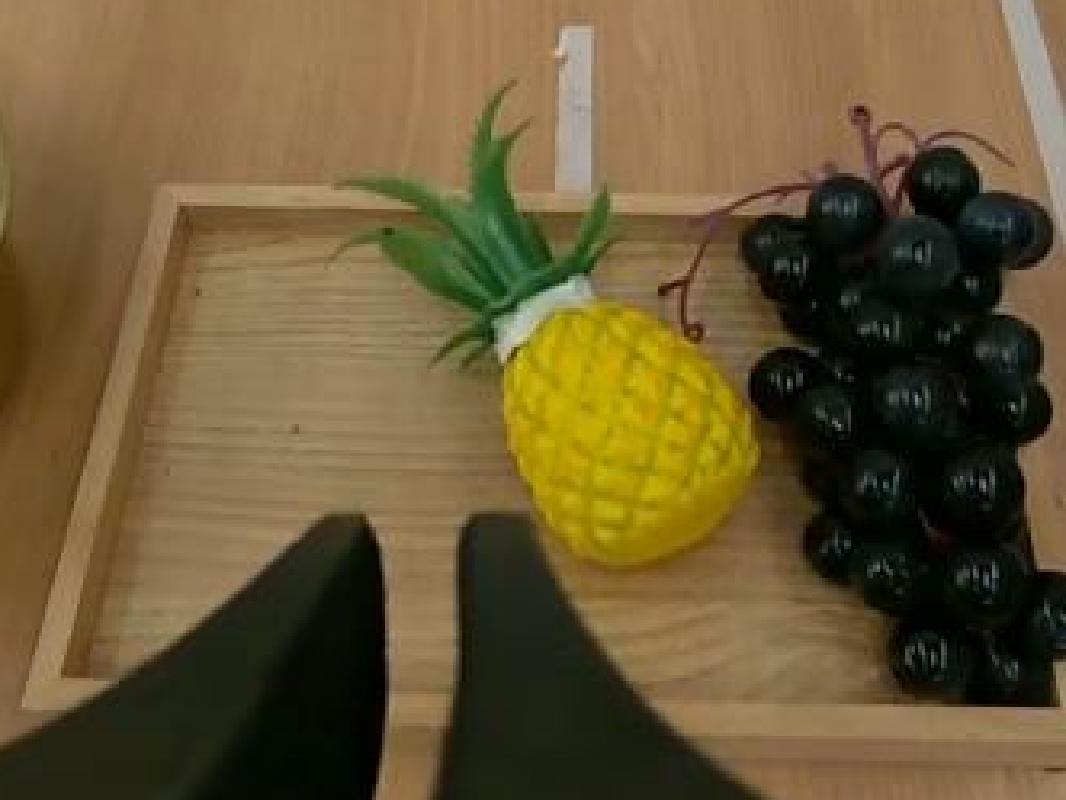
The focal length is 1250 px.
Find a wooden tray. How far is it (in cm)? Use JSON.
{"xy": [274, 403], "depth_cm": 36.4}
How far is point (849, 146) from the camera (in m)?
0.424
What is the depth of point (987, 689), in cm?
30.2
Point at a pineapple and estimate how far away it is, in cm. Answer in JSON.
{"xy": [630, 441], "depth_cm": 29.4}
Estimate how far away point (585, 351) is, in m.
0.307
